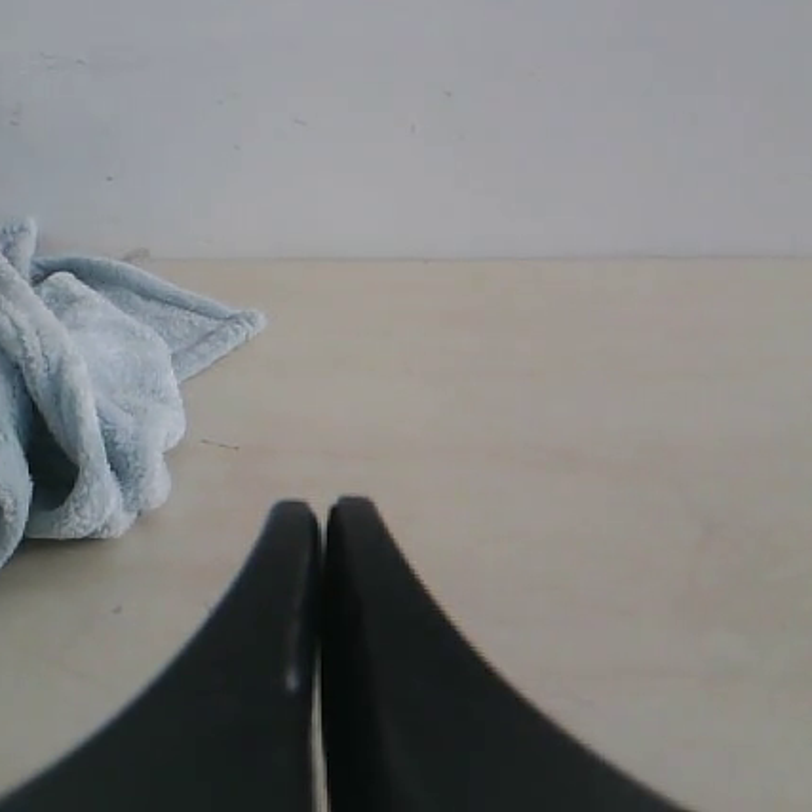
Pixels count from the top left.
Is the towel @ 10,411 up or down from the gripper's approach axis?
down
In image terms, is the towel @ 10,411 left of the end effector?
yes
